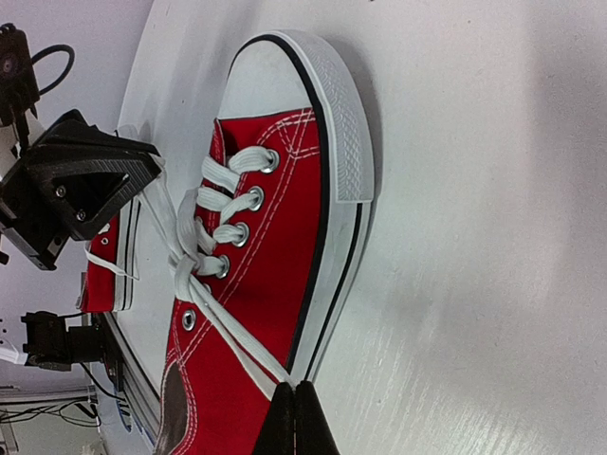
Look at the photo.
Operator: Which is closer to the camera if you compare the point at (565, 337) and the point at (148, 391)?
Robot: The point at (565, 337)
Operator: How far does the point at (195, 195) lie from the point of view of this shot (millimetres)? Roughly is fine.
Robot: ~161 mm
Operator: What's the camera's distance to the point at (396, 121) (millimetres)? Roughly is fine.
Robot: ~134 mm
Operator: what depth is the point at (500, 232) at
Answer in millimetres. Roughly is fine.
Robot: ~101 mm
Operator: What's the distance from my viewpoint to the point at (82, 232) (millimetres)? Roughly is fine.
Robot: ~174 mm
Operator: Give the depth of the point at (224, 140) relative to the camera. Answer in millimetres. Roughly is fine.
Robot: ~157 mm
Operator: Distance from the point at (195, 195) to the point at (500, 232) (millimetres)? Roughly is fine.
Robot: ~139 mm
